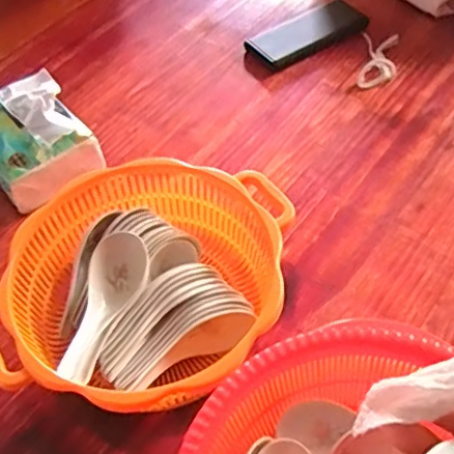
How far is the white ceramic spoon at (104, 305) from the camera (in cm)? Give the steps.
Opposite edges: (130, 232), (83, 385)
True size across the line of sight ≈ 12.5 cm
Apparent size = sqrt((130 - 83)^2 + (385 - 232)^2) = 160 px
Focal length ≈ 610 px
Depth = focal length * true size / apparent size = 610 * 12.5 / 160 = 47.7 cm
